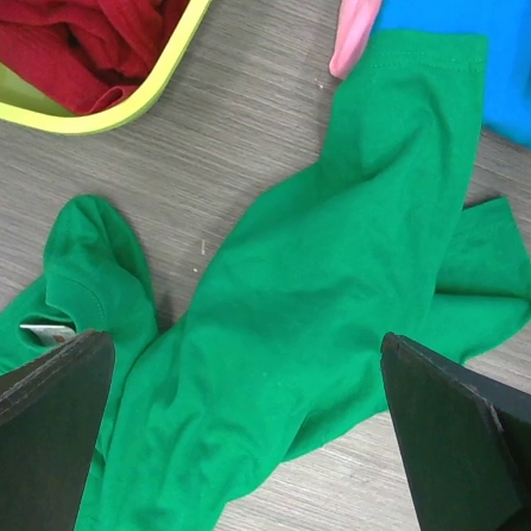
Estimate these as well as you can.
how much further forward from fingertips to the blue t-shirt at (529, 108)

Approximately 191 mm.

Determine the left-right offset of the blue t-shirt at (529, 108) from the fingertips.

Something like 178 mm to the right.

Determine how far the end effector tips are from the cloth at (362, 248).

About 168 mm straight-line.

